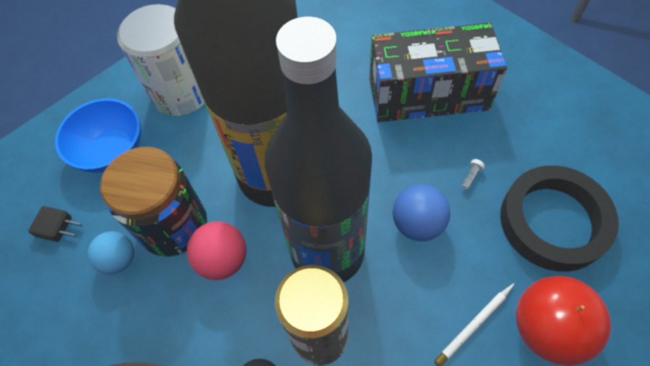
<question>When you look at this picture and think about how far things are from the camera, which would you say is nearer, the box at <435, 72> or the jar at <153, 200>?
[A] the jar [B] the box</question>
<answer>[A]</answer>
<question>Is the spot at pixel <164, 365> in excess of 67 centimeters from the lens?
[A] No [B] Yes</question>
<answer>[A]</answer>
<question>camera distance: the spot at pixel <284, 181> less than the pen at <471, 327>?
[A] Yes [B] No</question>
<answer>[A]</answer>
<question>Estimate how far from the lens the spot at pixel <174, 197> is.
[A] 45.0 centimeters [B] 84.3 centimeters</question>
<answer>[A]</answer>
